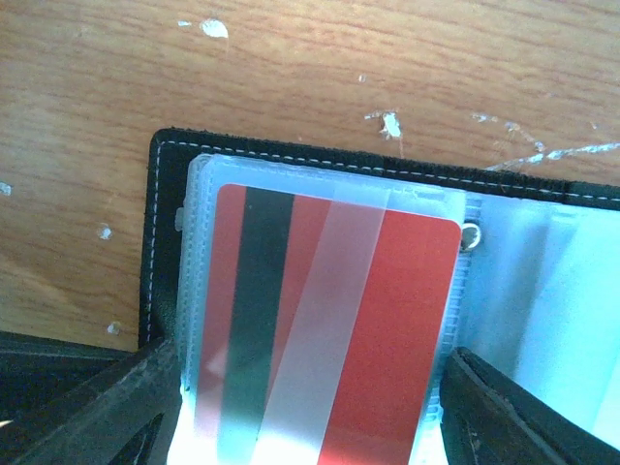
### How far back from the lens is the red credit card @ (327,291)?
3.4 inches

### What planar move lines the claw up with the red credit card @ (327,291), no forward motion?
0.1 inches right, 0.9 inches up

